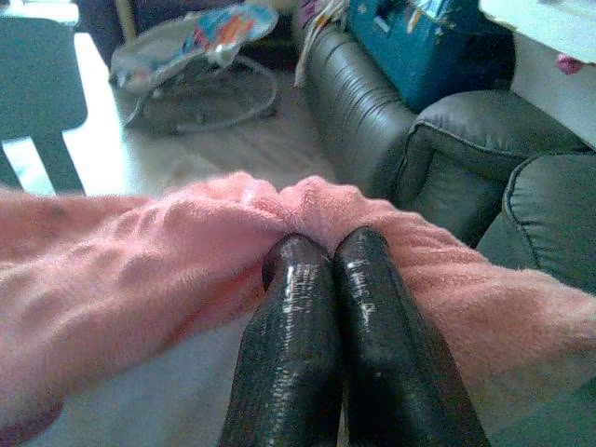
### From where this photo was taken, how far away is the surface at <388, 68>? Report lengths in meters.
0.872m.

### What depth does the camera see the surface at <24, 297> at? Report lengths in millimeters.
99mm.

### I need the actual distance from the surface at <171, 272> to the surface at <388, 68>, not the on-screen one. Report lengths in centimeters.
89.2cm.

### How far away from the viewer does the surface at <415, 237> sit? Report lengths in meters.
0.107m.

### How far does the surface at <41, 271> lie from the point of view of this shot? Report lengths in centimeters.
10.7cm.

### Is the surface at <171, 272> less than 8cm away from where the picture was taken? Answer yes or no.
No.

